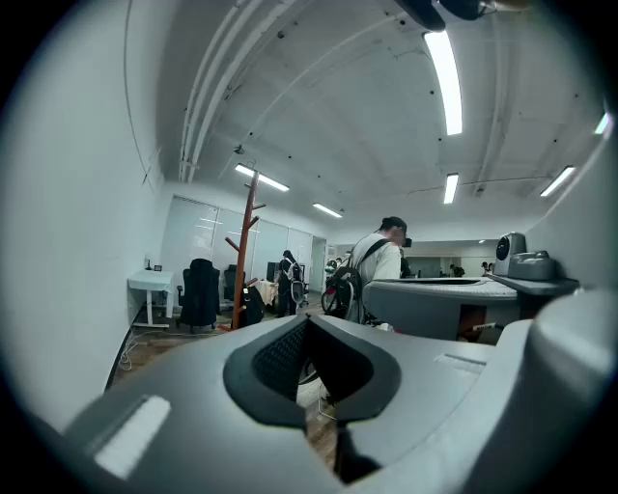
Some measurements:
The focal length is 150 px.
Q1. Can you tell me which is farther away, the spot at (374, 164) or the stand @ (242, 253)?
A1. spot at (374, 164)

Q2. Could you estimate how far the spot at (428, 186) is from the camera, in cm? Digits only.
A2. 333

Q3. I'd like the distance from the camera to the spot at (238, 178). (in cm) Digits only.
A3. 321

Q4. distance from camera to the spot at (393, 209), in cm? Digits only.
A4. 440

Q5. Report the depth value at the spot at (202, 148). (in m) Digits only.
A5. 1.98

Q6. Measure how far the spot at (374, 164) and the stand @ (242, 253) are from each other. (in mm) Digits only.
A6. 3585

